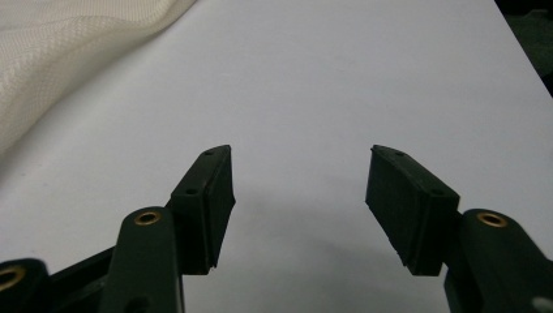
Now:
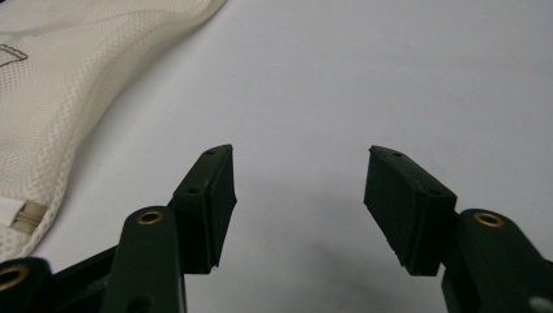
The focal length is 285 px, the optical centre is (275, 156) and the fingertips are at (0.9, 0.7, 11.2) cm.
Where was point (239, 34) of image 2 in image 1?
[193, 45]
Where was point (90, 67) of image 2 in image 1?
[19, 69]
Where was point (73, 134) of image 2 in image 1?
out of view
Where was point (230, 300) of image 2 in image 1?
out of view
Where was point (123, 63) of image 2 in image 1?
[61, 68]
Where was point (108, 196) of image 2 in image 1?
[28, 208]
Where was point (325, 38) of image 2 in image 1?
[278, 51]
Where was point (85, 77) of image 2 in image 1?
[11, 80]
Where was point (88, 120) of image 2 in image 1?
[13, 126]
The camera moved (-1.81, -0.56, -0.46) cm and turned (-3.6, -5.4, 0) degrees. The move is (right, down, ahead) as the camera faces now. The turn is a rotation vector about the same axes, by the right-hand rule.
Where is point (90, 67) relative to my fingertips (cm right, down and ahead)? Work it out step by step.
In image 1: (19, 69)
Lens distortion: small
Corrected for the turn = (19, 69) rotated by (3.6, 5.4, 0) degrees = (59, 56)
Parallax in x = 59 - 90 = -31 px
Pixels from centre = 59 - 275 = -216 px
Depth = (focal length * move right - pixels from centre * move ahead) / parallax = (285 * (-1.81) - (-216) * (-0.46)) / (-31) = (-515.85 - 99.36) / (-31) = -615.21 / (-31) = 19.8 cm
Right of the camera: about -13.0 cm
Down from the camera: about -6.3 cm
Offset = (right, down, depth) - fingertips = (-13.0, -6.3, 19.8) - (0.9, 0.7, 11.2) = (-13.9, -7.0, 8.6) cm
Is that point where the fingertips would close? no
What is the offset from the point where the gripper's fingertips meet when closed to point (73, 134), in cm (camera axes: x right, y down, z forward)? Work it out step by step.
In image 1: out of view, so can't triangulate
Depth by eye: about 18.9 cm
Right of the camera: about -13.6 cm
Down from the camera: about -1.4 cm
Offset = (right, down, depth) - fingertips = (-13.6, -1.4, 18.9) - (0.9, 0.7, 11.2) = (-14.5, -2.1, 7.7) cm
Is that point where the fingertips would close? no
